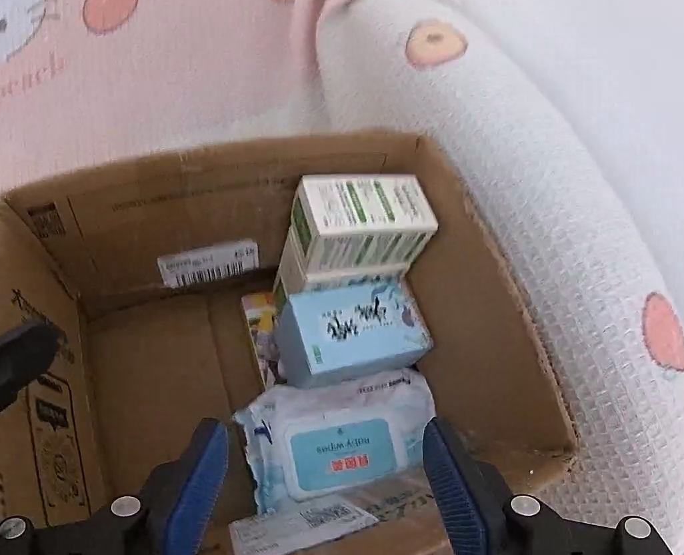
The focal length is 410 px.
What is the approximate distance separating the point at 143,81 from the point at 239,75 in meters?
0.114

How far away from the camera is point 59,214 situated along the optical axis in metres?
0.192

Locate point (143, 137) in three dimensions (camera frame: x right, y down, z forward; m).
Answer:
(-0.226, -0.168, 0.418)

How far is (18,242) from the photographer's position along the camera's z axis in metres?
0.172

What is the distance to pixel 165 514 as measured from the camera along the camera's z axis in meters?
0.068

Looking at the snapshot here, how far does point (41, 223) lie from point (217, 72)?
0.303 meters

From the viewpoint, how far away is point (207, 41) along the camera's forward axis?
394 millimetres

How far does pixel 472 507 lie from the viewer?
75mm

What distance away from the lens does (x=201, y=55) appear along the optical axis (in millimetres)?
400

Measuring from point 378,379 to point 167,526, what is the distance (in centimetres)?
21.1

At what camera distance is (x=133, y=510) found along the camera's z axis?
67 millimetres

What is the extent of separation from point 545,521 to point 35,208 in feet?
0.838

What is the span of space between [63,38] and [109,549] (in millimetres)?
525

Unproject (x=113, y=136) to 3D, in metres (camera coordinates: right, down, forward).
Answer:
(-0.265, -0.174, 0.410)

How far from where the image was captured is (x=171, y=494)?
75mm

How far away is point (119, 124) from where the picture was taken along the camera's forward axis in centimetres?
40.8

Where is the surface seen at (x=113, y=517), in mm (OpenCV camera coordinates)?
(-47, 48, 64)

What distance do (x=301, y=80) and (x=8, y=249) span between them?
367 millimetres
